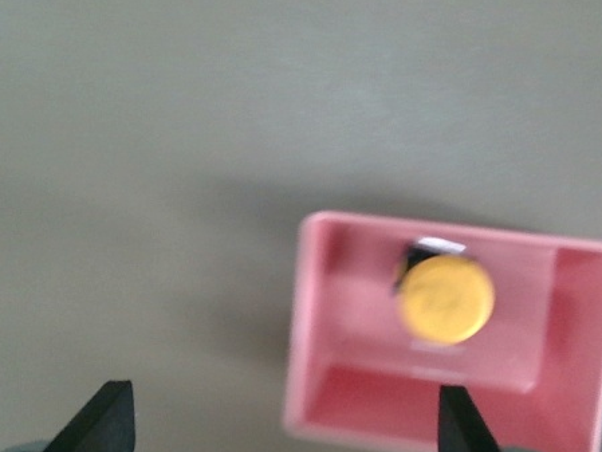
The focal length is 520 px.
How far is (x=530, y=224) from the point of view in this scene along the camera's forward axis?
0.962ft

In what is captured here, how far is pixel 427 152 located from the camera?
0.298 meters

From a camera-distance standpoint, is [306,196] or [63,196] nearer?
[306,196]

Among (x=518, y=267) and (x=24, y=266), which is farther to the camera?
(x=24, y=266)

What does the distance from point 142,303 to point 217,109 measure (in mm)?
133

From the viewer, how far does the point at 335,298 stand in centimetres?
31.4

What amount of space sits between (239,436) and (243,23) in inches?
10.17

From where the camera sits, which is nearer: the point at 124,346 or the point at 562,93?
the point at 562,93

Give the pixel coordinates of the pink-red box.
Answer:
(429, 401)

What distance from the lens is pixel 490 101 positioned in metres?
0.288

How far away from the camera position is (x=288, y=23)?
0.992 feet

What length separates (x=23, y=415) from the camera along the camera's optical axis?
0.364 meters

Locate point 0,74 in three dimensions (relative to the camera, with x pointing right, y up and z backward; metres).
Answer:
(-0.193, 0.098, -0.337)

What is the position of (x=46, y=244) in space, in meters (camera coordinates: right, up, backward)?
(-0.166, -0.012, -0.346)

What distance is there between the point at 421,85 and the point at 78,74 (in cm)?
21.3

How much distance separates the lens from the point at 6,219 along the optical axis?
34.9 centimetres

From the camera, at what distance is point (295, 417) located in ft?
0.848

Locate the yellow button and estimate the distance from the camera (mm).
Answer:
[443,298], 226 mm

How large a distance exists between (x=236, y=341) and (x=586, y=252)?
20.8 cm
